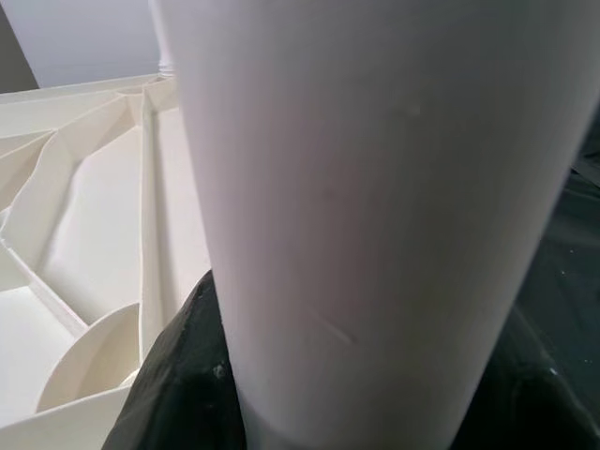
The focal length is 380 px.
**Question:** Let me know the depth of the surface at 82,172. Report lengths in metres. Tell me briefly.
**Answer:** Looks like 0.257 m.

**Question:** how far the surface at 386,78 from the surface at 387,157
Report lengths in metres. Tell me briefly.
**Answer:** Approximately 0.009 m.

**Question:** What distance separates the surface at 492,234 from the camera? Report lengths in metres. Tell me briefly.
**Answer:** Close to 0.053 m.

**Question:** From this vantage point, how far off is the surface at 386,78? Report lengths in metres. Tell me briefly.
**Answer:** Around 0.040 m.

